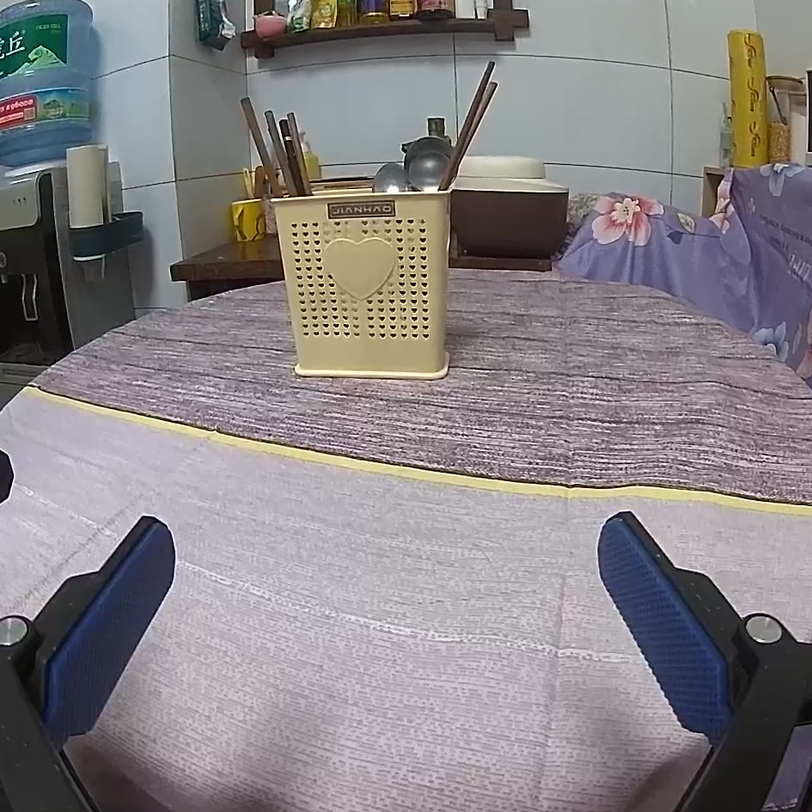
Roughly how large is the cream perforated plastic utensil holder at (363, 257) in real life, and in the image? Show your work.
Physical size ≈ 15.6 cm
Edges: (360, 376), (362, 191)
Apparent size = √((362 - 360)² + (376 - 191)²) = 185 px
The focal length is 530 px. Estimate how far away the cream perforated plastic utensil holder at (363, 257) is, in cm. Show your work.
Depth = focal length × physical size / apparent size = 530 × 15.6 / 185 = 44.7 cm
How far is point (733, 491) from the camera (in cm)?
26.0
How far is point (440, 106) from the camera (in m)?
1.282
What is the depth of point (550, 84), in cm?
120.3
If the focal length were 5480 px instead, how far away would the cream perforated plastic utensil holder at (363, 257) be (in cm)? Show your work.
Depth = focal length × physical size / apparent size = 5480 × 15.6 / 185 = 462.1 cm
